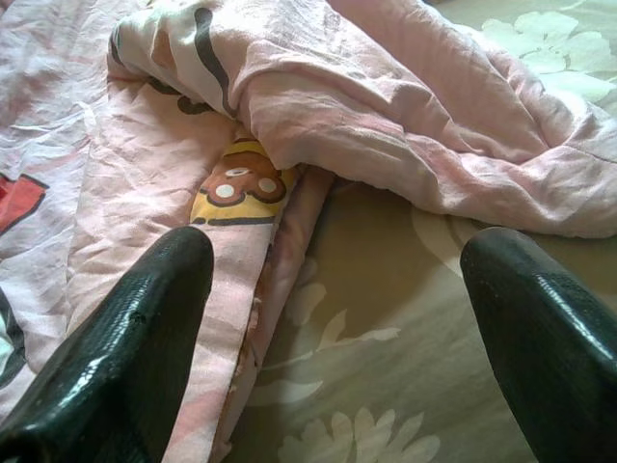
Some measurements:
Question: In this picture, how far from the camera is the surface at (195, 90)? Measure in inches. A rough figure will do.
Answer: The surface at (195, 90) sits about 10 in away.

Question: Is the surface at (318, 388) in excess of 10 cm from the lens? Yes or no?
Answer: yes

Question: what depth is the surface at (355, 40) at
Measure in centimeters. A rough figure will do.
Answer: The depth is 24 cm.

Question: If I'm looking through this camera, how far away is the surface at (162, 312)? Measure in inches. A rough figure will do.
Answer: The camera is 3 in from the surface at (162, 312).

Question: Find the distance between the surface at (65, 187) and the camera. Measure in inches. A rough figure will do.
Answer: Close to 12 in.

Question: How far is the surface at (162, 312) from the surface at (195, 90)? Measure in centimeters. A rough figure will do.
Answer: I get 21 cm.

